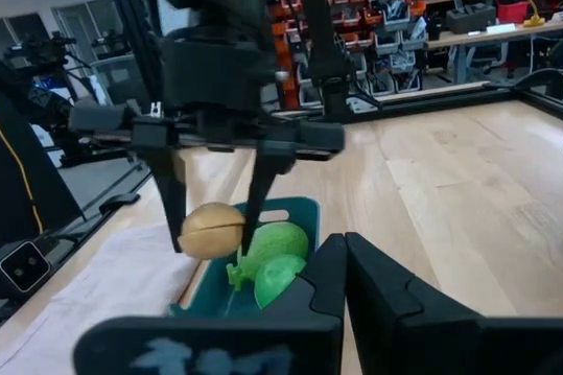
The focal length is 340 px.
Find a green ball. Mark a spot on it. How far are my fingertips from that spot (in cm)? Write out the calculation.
Where the fingertips would meet: at (342, 247), depth ≈ 10.9 cm
Green ball: at (277, 274), depth ≈ 26.6 cm
Forward = object depth - fingertip depth = 26.6 - 10.9 = 15.7 cm
Right of the fingertips ≈ -3.6 cm
Down from the fingertips ≈ 4.8 cm
Total distance = sqrt(forward^2 + right^2 + down^2) = sqrt(15.7^2 + (-3.6)^2 + 4.8^2) = 16.8 cm
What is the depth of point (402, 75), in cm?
224.3
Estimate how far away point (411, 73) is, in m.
2.224
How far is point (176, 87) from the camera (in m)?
0.183
